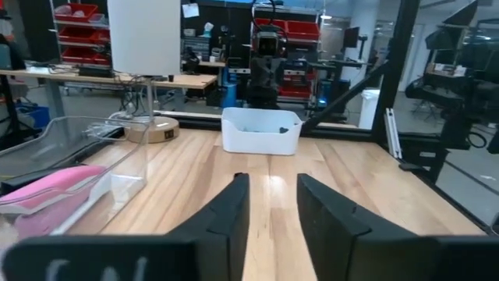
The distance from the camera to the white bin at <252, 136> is 59.9 cm.
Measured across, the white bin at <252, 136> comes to 18.4 cm.
